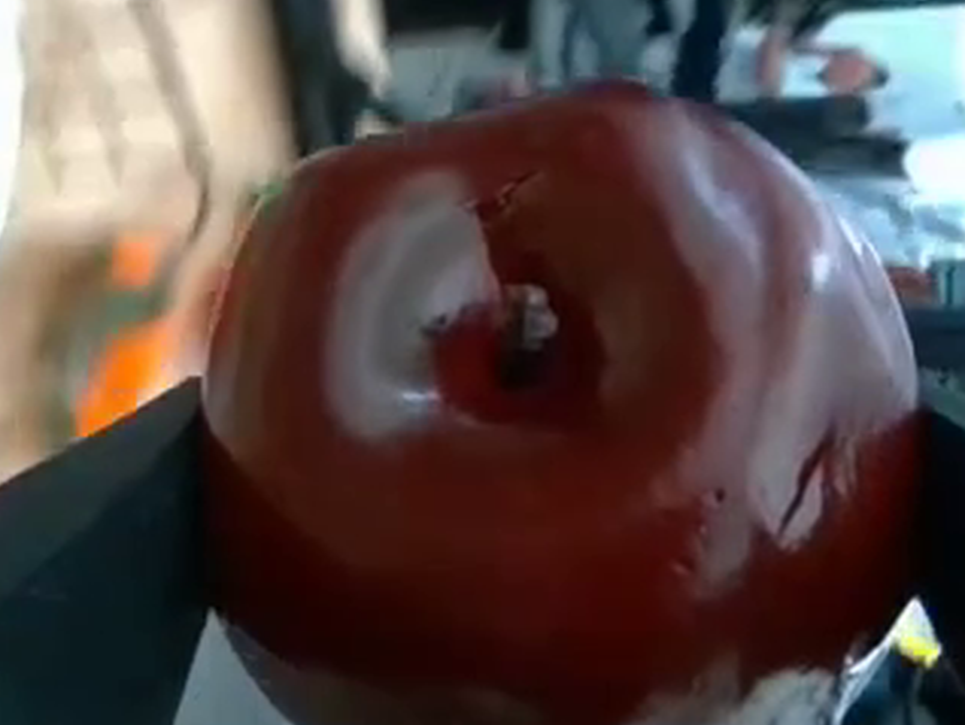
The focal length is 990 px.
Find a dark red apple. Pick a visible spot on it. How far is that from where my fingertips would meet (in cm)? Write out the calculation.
Where the fingertips would meet: at (551, 436), depth ≈ 11.0 cm
Dark red apple: at (562, 423), depth ≈ 8.3 cm
Ahead = object depth - fingertip depth = 8.3 - 11.0 = -2.7 cm
Right of the fingertips ≈ -0.1 cm
Down from the fingertips ≈ -0.6 cm
Distance = √(ahead² + right² + down²) = √((-2.7)² + (-0.1)² + (-0.6)²) = 2.8 cm
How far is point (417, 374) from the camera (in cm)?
8.6
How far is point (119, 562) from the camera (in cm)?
8.0
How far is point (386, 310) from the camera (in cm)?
8.6
